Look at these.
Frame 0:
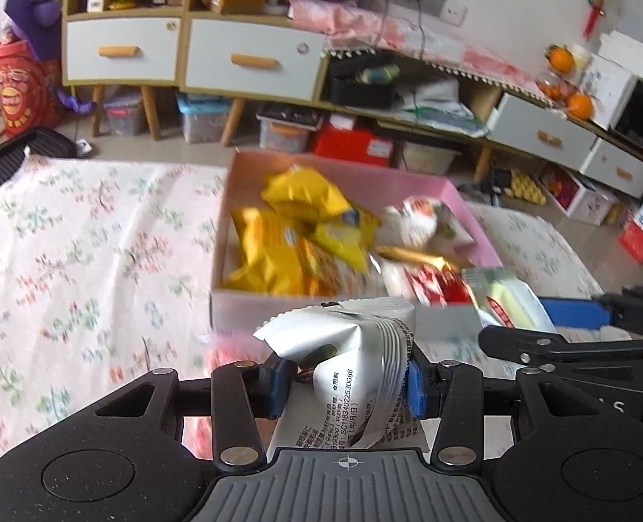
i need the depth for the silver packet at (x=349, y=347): The z-distance from the camera to the silver packet at (x=349, y=347) is 11.5cm.
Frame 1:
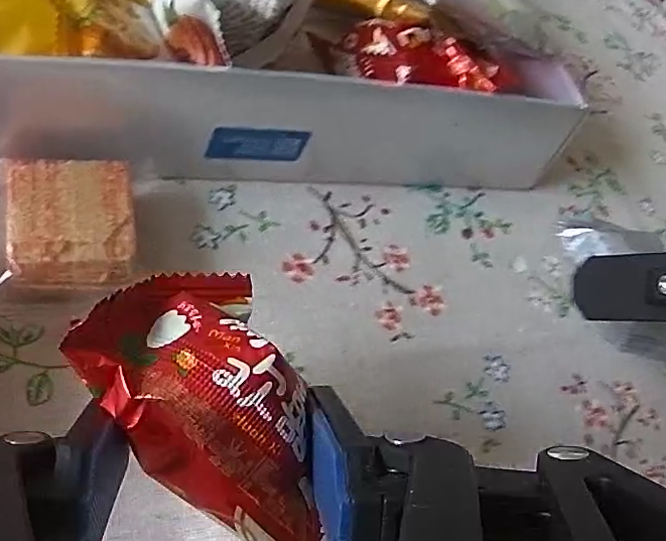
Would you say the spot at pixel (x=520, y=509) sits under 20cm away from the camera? Yep.
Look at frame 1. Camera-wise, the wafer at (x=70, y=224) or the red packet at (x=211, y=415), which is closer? Depth-wise, of the wafer at (x=70, y=224) and the red packet at (x=211, y=415), the nearer is the red packet.
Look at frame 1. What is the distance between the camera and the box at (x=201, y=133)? By my estimate, the box at (x=201, y=133) is 22.1cm from the camera.
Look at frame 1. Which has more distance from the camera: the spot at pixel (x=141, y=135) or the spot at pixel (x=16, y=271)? Looking at the spot at pixel (x=16, y=271) and the spot at pixel (x=141, y=135), the one further back is the spot at pixel (x=141, y=135).
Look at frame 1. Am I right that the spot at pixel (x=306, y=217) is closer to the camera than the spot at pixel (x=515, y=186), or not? Yep.
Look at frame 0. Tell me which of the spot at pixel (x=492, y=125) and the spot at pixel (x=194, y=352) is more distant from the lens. Of the pair the spot at pixel (x=492, y=125) and the spot at pixel (x=194, y=352), the one farther out is the spot at pixel (x=492, y=125).
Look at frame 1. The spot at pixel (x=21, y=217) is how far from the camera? The picture puts the spot at pixel (x=21, y=217) at a depth of 18.8cm.
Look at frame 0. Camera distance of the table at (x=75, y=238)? The distance between the lens and the table at (x=75, y=238) is 29.6cm.
